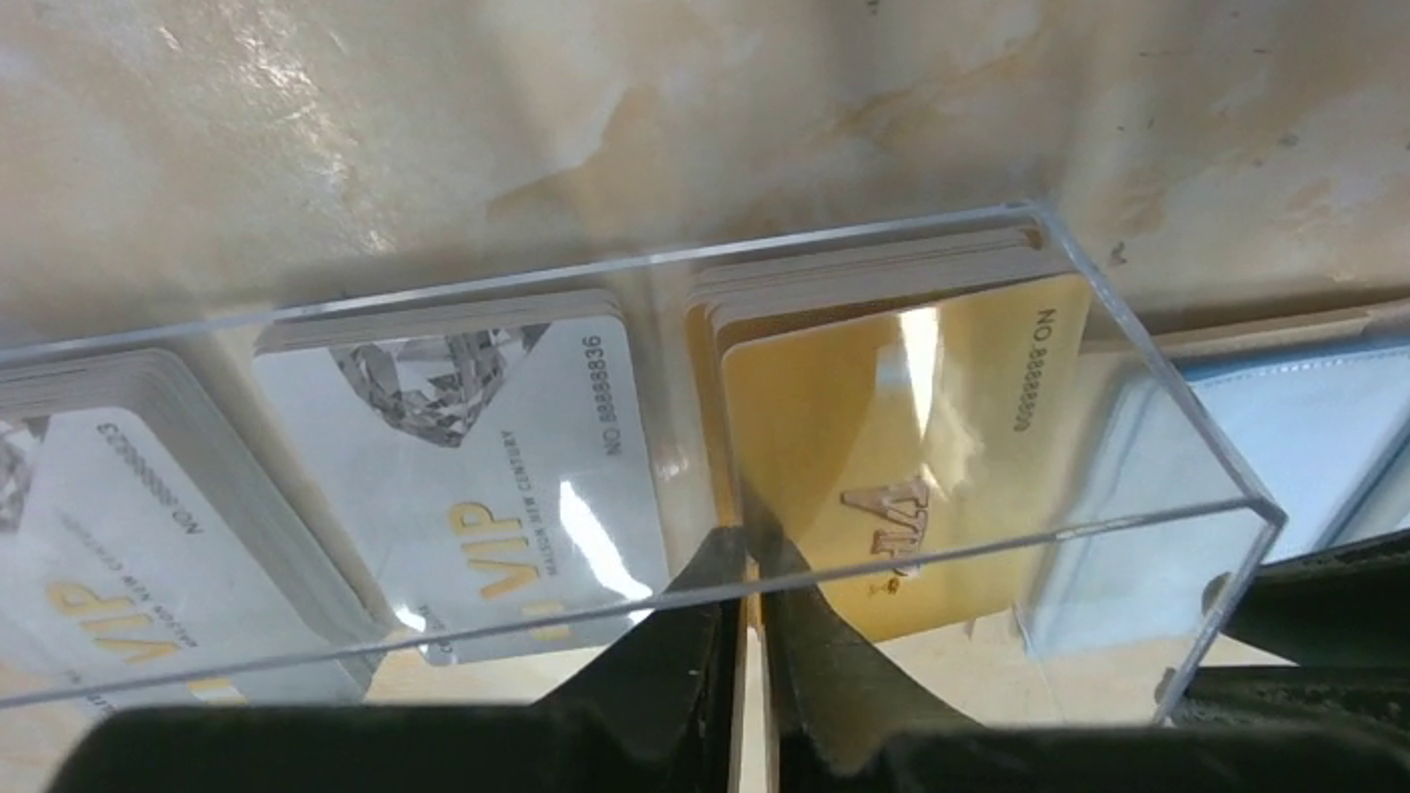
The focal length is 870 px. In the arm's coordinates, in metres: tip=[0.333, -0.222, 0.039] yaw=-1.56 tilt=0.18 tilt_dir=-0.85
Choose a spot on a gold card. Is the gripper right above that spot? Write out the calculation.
Gold card: at (902, 442)
Going straight down, the gripper lands at: (735, 478)
Gap right in the picture ≈ 0.025 m
Gap up in the picture ≈ 0.022 m
Picture right, in the arm's axes = (cos(yaw), sin(yaw)) = (cos(-1.56), sin(-1.56)) = (0.011, -1.000)
Picture up, in the arm's axes = (-sin(yaw), cos(yaw)) = (1.000, 0.011)
Move = gap right * picture right + gap up * picture up = 0.025 * (0.011, -1.000) + 0.022 * (1.000, 0.011) = (0.022, -0.025) m
New position = tip + move = (0.333, -0.222) + (0.022, -0.025) = (0.355, -0.247) m
Length of the move = sqrt(0.022^2 + (-0.025)^2) = 0.033 m
Lined up (within 0.02 m)? 0.033 >= 0.02, so no
